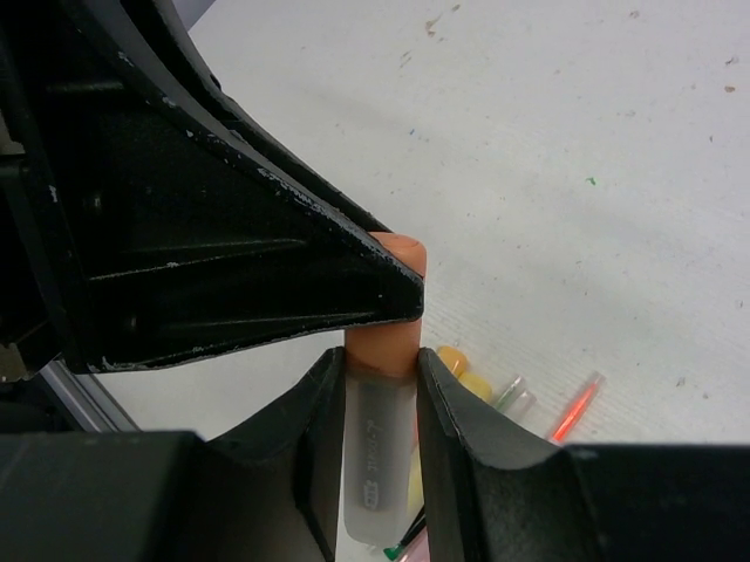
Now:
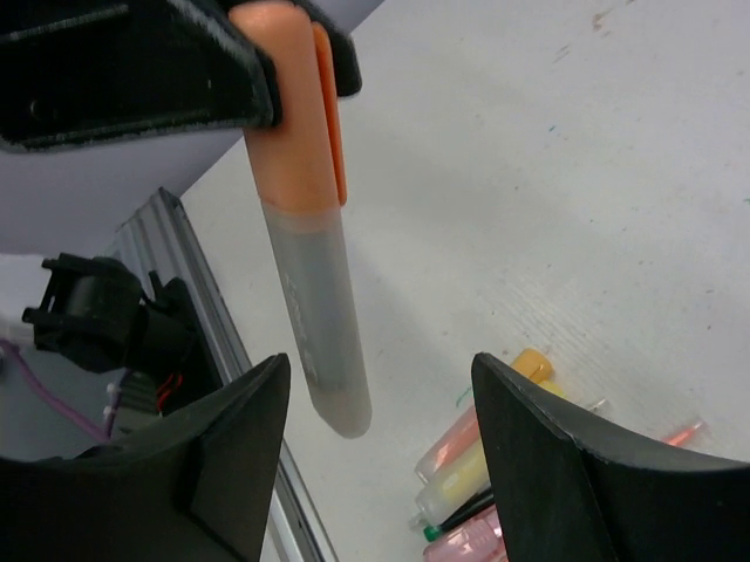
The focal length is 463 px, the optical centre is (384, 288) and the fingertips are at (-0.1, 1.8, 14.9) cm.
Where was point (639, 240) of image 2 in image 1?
[512, 226]
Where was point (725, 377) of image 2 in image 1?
[608, 333]
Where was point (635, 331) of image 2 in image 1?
[529, 309]
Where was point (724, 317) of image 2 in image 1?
[595, 282]
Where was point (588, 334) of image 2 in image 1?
[490, 320]
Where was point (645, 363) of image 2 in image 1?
[543, 336]
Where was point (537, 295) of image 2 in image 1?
[436, 293]
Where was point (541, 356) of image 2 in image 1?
[455, 350]
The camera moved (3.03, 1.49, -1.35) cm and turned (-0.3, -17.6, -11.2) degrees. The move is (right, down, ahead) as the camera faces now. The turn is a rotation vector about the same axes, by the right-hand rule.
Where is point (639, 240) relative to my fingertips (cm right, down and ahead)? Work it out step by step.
Same point in image 1: (512, 226)
Lens distortion: small
Corrected for the turn = (512, 226) rotated by (0.3, 17.6, 11.2) degrees = (697, 259)
Disparity in x = 697 - 639 = 58 px
Pixels from centre = 697 - 384 = 313 px
Depth = (focal length * move right - pixels from centre * move ahead) / disparity = (463 * 3.03 - 313 * (-1.35)) / 58 = (1402.89 - (-422.55)) / 58 = 1825.44 / 58 = 31.5 cm
Right of the camera: about 17.6 cm
Down from the camera: about -3.3 cm
From the fingertips = (right, down, depth) - fingertips = (17.6, -3.3, 31.5) - (-0.1, 1.8, 14.9) = (17.7, -5.1, 16.6) cm
If I closed now, would that point be between the fingertips? no
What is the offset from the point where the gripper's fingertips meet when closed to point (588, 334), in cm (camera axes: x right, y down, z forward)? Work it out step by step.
Same point in image 1: (490, 320)
Lens distortion: small
Corrected for the turn = (490, 320) rotated by (0.3, 17.6, 11.2) degrees = (646, 359)
Disparity in x = 646 - 588 = 58 px
Pixels from centre = 646 - 384 = 262 px
Depth = (focal length * move right - pixels from centre * move ahead) / disparity = (463 * 3.03 - 262 * (-1.35)) / 58 = (1402.89 - (-353.7)) / 58 = 1756.59 / 58 = 30.3 cm
Right of the camera: about 13.5 cm
Down from the camera: about 3.0 cm
From the fingertips = (right, down, depth) - fingertips = (13.5, 3.0, 30.3) - (-0.1, 1.8, 14.9) = (13.6, 1.2, 15.4) cm
If I closed now, would that point be between the fingertips? no
